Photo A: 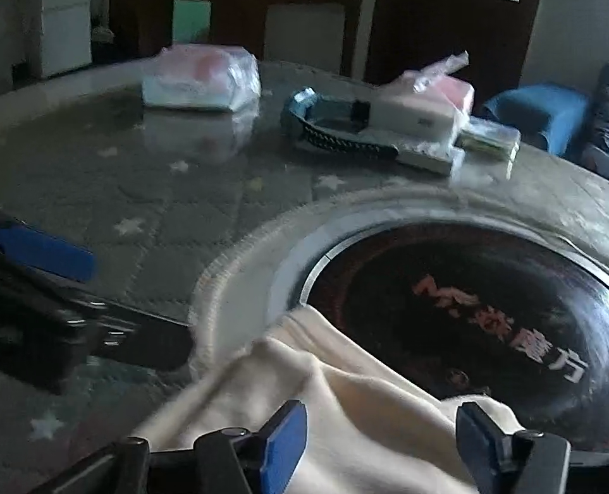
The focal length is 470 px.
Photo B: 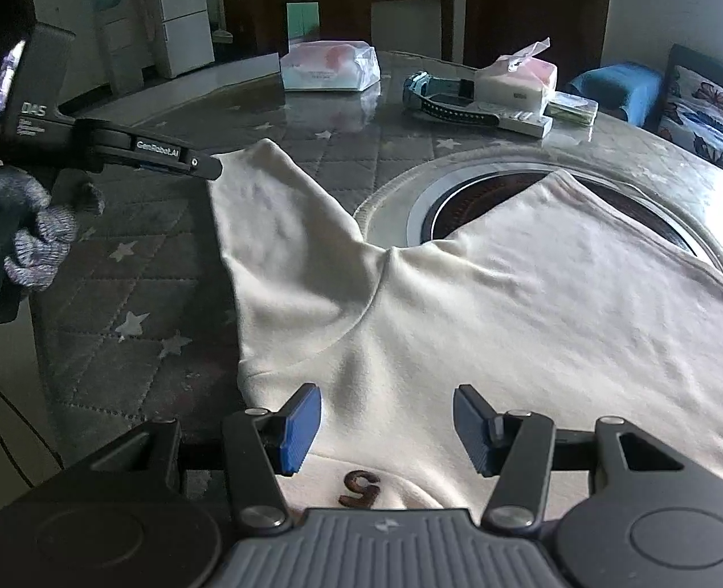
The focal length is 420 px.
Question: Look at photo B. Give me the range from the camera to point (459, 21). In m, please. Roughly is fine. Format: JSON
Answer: {"result_m": 2.2}

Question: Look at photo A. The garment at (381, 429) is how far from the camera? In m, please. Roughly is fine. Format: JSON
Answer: {"result_m": 0.2}

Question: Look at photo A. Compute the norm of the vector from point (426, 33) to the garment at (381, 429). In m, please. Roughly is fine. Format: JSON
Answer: {"result_m": 2.6}

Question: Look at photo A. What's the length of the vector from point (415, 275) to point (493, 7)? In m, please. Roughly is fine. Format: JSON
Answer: {"result_m": 2.3}

